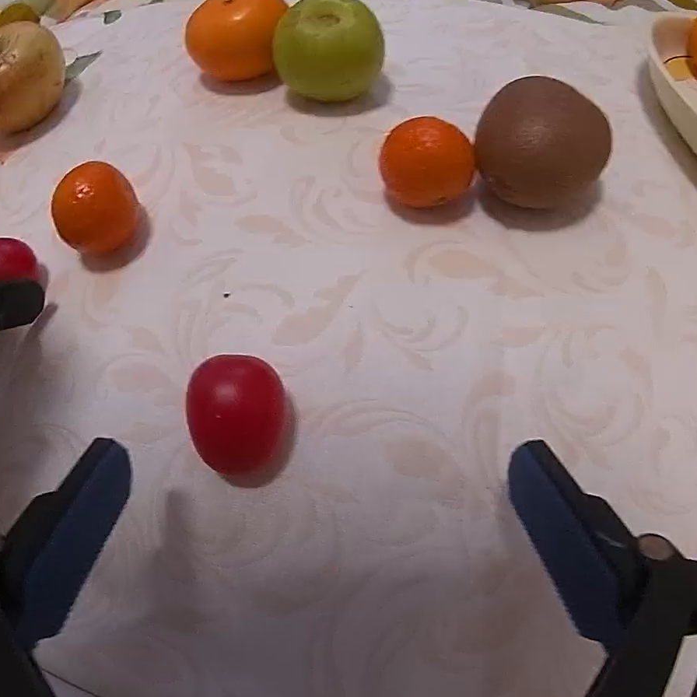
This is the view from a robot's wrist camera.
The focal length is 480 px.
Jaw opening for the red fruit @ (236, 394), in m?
From the image, the width of the red fruit @ (236, 394) is estimated at 0.028 m.
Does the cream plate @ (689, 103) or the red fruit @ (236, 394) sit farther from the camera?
Measured from the camera, the farther of the cream plate @ (689, 103) and the red fruit @ (236, 394) is the cream plate.
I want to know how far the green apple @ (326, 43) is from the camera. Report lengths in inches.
The green apple @ (326, 43) sits 7.1 in from the camera.
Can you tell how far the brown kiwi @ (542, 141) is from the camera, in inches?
The estimated depth of the brown kiwi @ (542, 141) from the camera is 5.8 in.
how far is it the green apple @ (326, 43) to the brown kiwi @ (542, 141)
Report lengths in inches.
The actual distance between the green apple @ (326, 43) and the brown kiwi @ (542, 141) is close to 3.9 in.
